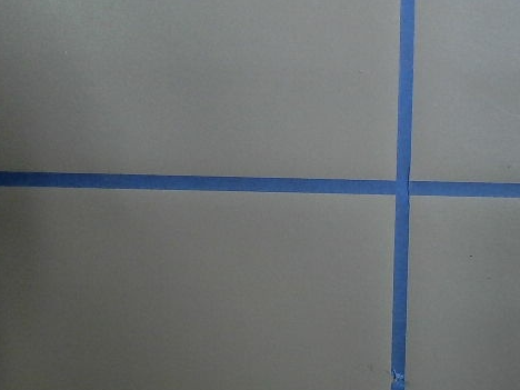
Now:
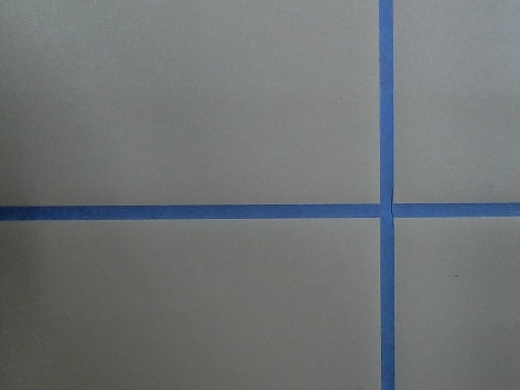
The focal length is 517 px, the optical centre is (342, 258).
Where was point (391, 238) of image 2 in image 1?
[406, 216]
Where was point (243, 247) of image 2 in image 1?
[256, 220]
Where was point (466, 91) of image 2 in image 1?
[486, 69]
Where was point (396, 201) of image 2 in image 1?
[412, 179]
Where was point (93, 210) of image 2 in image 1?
[105, 179]
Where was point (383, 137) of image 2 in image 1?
[401, 113]
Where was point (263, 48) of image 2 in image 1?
[282, 18]
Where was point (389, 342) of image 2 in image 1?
[400, 321]
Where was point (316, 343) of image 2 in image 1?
[326, 320]
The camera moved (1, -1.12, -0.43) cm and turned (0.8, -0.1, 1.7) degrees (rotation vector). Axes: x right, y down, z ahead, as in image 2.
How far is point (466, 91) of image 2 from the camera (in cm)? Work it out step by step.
Match in image 1: (486, 69)
Lens distortion: small
With the camera's turn undone = (486, 69) rotated by (-0.8, 0.1, -1.7) degrees = (481, 73)
Shift in y = 73 - 91 = -18 px
Pixels from centre = 73 - 258 = -185 px
Depth = (focal length * move down - pixels from centre * move ahead) / shift = (517 * (-1.12) - (-185) * (-0.43)) / (-18) = (-579.04 - 79.55) / (-18) = -658.59 / (-18) = 36.6 cm
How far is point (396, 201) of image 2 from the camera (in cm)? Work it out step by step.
Match in image 1: (412, 179)
Lens distortion: small
With the camera's turn undone = (412, 179) rotated by (-0.8, 0.1, -1.7) degrees = (411, 184)
Shift in y = 184 - 201 = -17 px
Pixels from centre = 184 - 258 = -74 px
Depth = (focal length * move down - pixels from centre * move ahead) / shift = (517 * (-1.12) - (-74) * (-0.43)) / (-17) = (-579.04 - 31.82) / (-17) = -610.86 / (-17) = 35.9 cm
